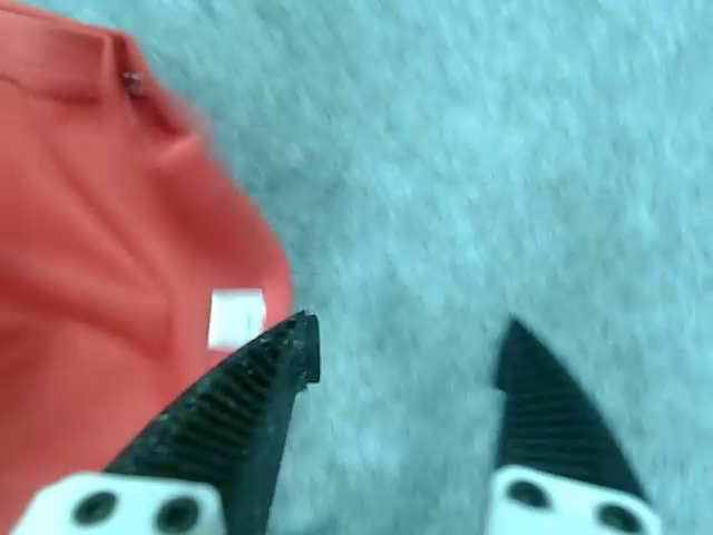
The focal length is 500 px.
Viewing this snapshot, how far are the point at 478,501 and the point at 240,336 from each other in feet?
0.383

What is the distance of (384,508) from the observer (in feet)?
0.625

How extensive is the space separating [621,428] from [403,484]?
3.67 inches

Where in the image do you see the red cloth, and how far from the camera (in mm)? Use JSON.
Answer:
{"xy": [101, 234], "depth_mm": 148}

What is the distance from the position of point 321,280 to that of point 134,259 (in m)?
0.059

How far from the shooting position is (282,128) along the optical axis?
0.534 ft

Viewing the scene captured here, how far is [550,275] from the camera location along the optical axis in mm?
191

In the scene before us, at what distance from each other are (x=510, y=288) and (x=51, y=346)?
0.154 m

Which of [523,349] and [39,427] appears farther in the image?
[39,427]

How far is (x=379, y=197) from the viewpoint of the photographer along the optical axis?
0.173m

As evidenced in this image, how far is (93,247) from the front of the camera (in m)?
0.148

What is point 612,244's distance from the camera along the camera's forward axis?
0.195m

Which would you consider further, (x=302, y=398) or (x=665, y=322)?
(x=665, y=322)

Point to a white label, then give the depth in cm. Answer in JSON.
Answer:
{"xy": [236, 318], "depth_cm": 16.0}

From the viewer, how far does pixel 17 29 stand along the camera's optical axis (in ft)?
0.453

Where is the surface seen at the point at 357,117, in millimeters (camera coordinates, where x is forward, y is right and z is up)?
(167, 2, 47)

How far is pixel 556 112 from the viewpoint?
18.2 cm

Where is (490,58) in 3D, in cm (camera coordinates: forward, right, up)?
(17.4, 4.8, 6.9)

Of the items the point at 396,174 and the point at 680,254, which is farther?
the point at 680,254
